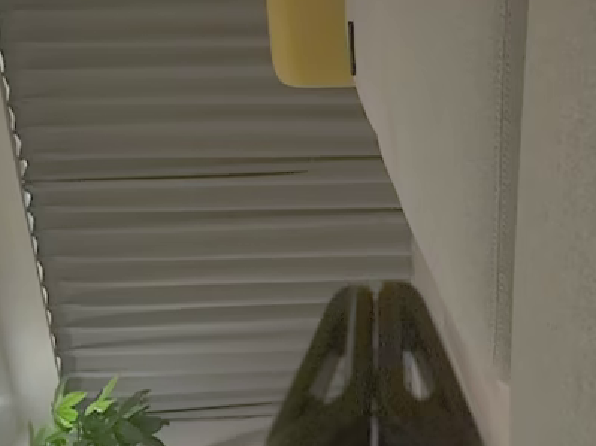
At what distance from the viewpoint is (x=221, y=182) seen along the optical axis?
4.067 m

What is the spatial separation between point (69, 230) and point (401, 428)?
4.295m

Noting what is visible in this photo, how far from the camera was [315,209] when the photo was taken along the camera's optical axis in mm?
4102

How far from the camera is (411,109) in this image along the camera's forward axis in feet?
3.043

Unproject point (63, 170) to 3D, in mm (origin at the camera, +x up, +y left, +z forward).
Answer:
(276, 1245, 4077)

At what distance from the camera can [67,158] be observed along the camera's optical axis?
4055 millimetres

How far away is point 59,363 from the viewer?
173.14 inches

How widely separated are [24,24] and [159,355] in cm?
194.3

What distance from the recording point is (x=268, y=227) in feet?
13.592

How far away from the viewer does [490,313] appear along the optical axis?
683 millimetres

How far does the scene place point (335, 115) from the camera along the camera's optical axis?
3.948 metres

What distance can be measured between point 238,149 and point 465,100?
3.380 metres

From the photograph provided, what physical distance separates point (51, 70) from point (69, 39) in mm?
190

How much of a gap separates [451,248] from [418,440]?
701 mm

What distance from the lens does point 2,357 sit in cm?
437.6

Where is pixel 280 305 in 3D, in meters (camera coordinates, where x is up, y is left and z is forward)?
(-0.480, 0.100, 4.289)

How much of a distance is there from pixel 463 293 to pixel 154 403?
4024mm

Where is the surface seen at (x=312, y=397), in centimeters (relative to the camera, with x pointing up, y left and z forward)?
(-1.9, -0.2, 8.0)
